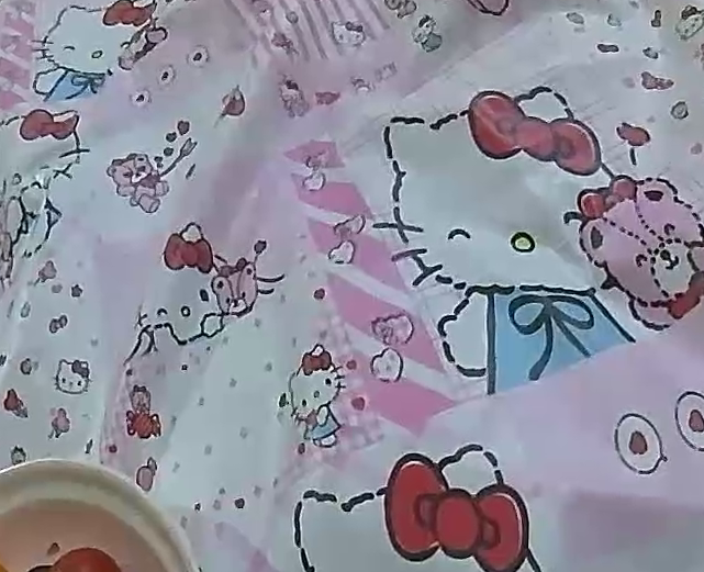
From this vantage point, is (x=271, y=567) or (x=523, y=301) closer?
(x=271, y=567)

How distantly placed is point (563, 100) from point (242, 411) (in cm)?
18.2

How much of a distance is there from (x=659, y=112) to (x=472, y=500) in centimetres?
16.9

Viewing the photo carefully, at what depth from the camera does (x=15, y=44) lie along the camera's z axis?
44.9 cm

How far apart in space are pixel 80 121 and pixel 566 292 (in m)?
0.303

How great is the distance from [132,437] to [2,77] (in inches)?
12.32

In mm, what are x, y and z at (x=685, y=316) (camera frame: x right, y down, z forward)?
(108, 2, 200)

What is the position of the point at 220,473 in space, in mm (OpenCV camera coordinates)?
(-47, 67, 232)

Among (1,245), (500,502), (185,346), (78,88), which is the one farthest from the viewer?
(78,88)

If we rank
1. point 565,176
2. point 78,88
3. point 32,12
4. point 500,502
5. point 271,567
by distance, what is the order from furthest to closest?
point 32,12, point 78,88, point 565,176, point 271,567, point 500,502

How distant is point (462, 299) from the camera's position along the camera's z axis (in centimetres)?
23.5

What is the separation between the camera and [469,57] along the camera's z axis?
0.298 meters

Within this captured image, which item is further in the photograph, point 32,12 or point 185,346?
point 32,12

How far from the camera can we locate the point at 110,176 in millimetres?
352

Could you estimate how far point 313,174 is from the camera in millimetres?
303

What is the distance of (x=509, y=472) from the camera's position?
186 mm

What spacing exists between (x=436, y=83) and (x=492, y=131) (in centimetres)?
4.3

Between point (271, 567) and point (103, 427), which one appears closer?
point (271, 567)

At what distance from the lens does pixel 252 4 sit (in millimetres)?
387

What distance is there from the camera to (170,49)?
1.318ft

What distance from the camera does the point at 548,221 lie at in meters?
0.241

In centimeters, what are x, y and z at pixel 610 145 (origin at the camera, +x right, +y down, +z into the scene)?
(10.1, -5.9, 24.7)

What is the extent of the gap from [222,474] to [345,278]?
87 millimetres
